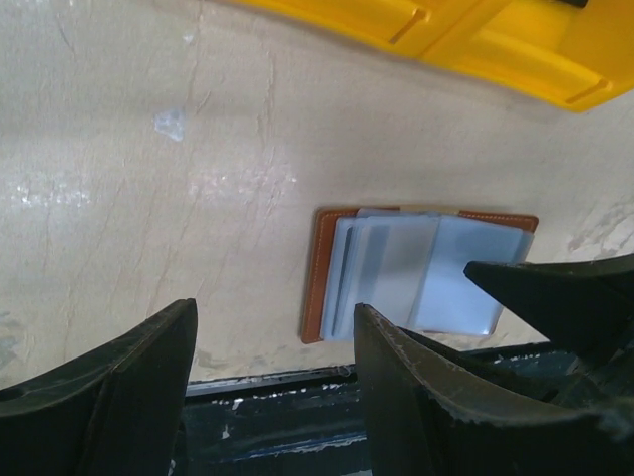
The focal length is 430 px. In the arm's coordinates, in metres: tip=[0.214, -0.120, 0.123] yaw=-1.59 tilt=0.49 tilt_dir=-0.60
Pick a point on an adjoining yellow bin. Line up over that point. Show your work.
Adjoining yellow bin: at (581, 68)
Where the gripper would land: (225, 199)
Error right in the image ≈ 0.184 m
Error up in the image ≈ 0.072 m
Image right, in the arm's axes = (cos(yaw), sin(yaw)) = (cos(-1.59), sin(-1.59)) = (-0.019, -1.000)
Image up, in the arm's axes = (-sin(yaw), cos(yaw)) = (1.000, -0.019)
Move = error right × image right + error up × image up = 0.184 × (-0.019, -1.000) + 0.072 × (1.000, -0.019) = (0.069, -0.185) m
Goal = tip + move = (0.214, -0.120) + (0.069, -0.185) = (0.283, -0.305) m
Distance to move = √(0.069² + (-0.185)²) = 0.197 m
Already lined up (within 0.02 m)? 0.197 ≥ 0.02, so no
